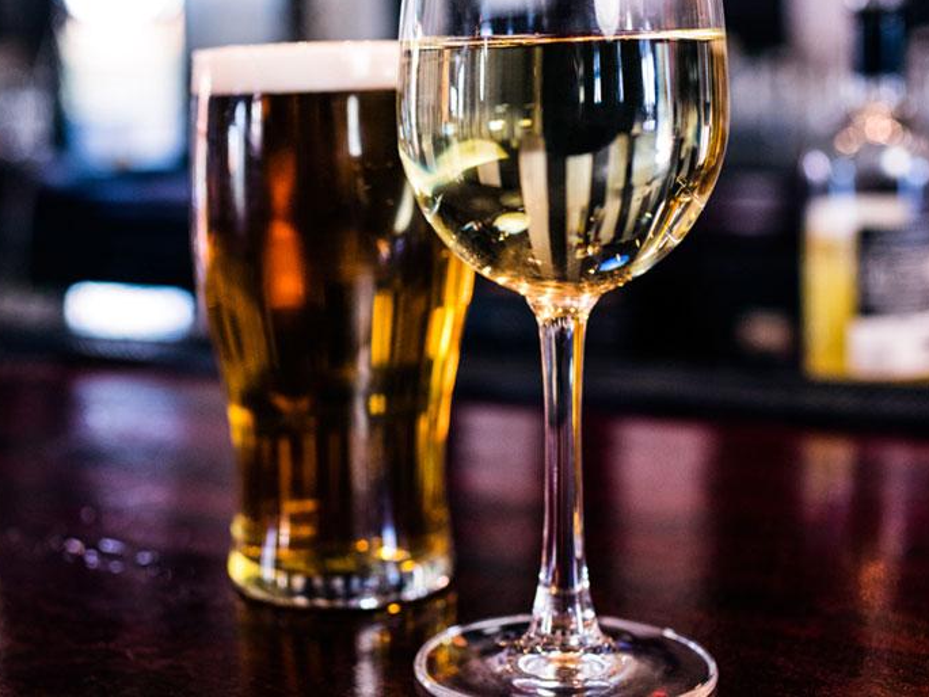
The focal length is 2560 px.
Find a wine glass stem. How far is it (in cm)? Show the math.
Location: (562, 491)
Endpoints: (562, 308), (564, 650)
Size in the image = √((564 − 562)² + (650 − 308)²) = 342 px
Physical size ≈ 9.3 cm
Distance = focal length × physical size / size in the image = 2560 × 9.3 / 342 = 69.6 cm
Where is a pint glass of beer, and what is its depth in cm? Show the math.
Location: (326, 324)
Endpoints: (286, 46), (364, 608)
Size in the image = √((364 − 286)² + (608 − 46)²) = 567 px
Physical size ≈ 17.3 cm
Distance = focal length × physical size / size in the image = 2560 × 17.3 / 567 = 78.1 cm
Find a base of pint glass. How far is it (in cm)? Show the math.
Location: (342, 585)
Endpoints: (233, 585), (448, 582)
Size in the image = √((448 − 233)² + (585 − 582)²) = 215 px
Physical size ≈ 6.5 cm
Distance = focal length × physical size / size in the image = 2560 × 6.5 / 215 = 77.4 cm
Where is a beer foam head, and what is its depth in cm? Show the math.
Location: (296, 68)
Endpoints: (193, 72), (396, 64)
Size in the image = √((396 − 193)² + (72 − 64)²) = 203 px
Physical size ≈ 6.1 cm
Distance = focal length × physical size / size in the image = 2560 × 6.1 / 203 = 76.9 cm
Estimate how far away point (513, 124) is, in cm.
68.5
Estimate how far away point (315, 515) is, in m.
0.787
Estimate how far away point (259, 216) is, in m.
0.773
